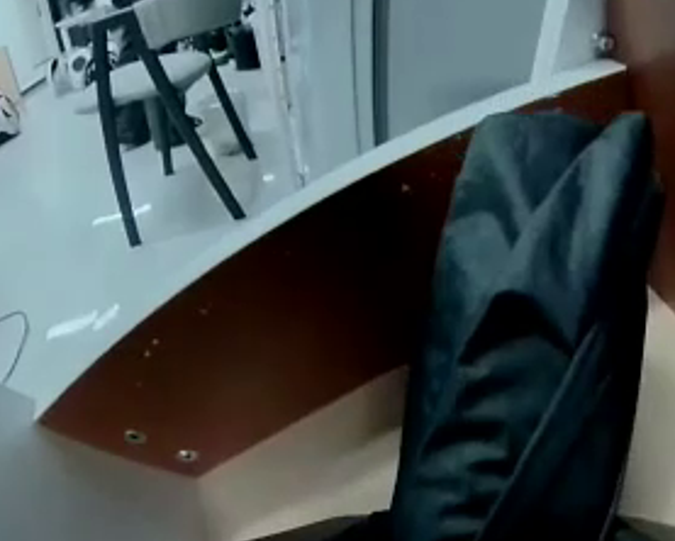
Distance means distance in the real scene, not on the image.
<question>How far is the point at (554, 288) from the point at (666, 276)?</question>
<answer>The point at (554, 288) and the point at (666, 276) sit about 10.7 cm from each other.</answer>
<question>Depth reading at the point at (181, 349)?</question>
<answer>The camera is separated from the point at (181, 349) by 14.3 cm.</answer>
<question>How far does the camera sit from the point at (666, 276)?</question>
<answer>From where the picture was taken, the point at (666, 276) is about 11.1 cm away.</answer>
<question>Depth reading at the point at (473, 505)?</question>
<answer>The point at (473, 505) appears at a camera distance of 5.7 cm.</answer>
<question>Looking at this photo, what's the depth of the point at (554, 288)?</question>
<answer>The range from the camera to the point at (554, 288) is 5.8 cm.</answer>
<question>At what distance from the camera does the point at (551, 222) appear?</question>
<answer>The point at (551, 222) lies at roughly 6.1 cm from the camera.</answer>
<question>How far do you reckon the point at (646, 47) is from the point at (181, 349)?</question>
<answer>The distance of the point at (646, 47) from the point at (181, 349) is about 18.7 cm.</answer>
<question>The point at (532, 123) — depth?</question>
<answer>In camera coordinates, the point at (532, 123) has a depth of 7.2 cm.</answer>
